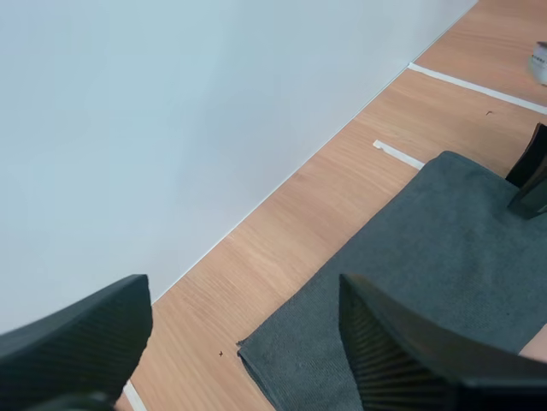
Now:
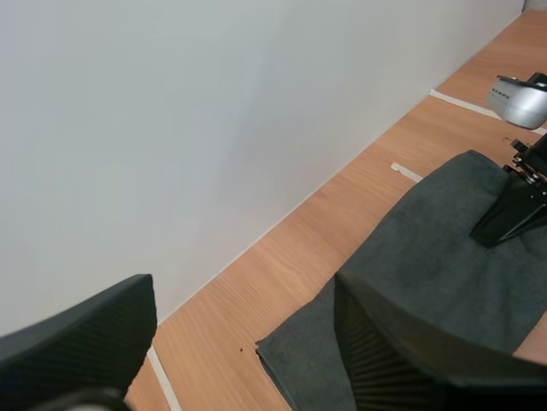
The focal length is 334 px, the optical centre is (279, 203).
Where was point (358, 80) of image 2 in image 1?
[339, 48]
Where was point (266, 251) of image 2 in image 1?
[242, 241]
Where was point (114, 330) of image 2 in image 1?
on the gripper
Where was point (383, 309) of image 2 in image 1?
on the gripper
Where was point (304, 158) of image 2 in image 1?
[282, 137]
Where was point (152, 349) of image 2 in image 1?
hidden
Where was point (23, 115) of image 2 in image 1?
out of view
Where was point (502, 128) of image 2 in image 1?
[486, 102]
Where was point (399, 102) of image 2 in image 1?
[379, 75]
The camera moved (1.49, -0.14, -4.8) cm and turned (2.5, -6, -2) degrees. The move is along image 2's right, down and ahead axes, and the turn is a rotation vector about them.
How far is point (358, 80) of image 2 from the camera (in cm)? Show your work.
In image 1: (339, 48)
Lens distortion: small
With the camera's turn undone = (339, 48) rotated by (-2.5, 6, 2) degrees = (380, 65)
Disparity in x = 380 − 358 = 22 px
Pixels from centre = 380 − 279 = 101 px
Depth = (focal length × move right − pixels from centre × move ahead) ÷ disparity = (334 × 1.49 − 101 × (-4.8)) ÷ 22 = (497.66 − (-484.8)) ÷ 22 = 982.46 ÷ 22 = 44.7 cm
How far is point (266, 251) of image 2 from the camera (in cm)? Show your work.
In image 1: (242, 241)
Lens distortion: small
With the camera's turn undone = (242, 241) rotated by (-2.5, 6, 2) degrees = (275, 255)
Disparity in x = 275 − 266 = 9 px, too small to triangulate
Depth ≈ 49.5 cm
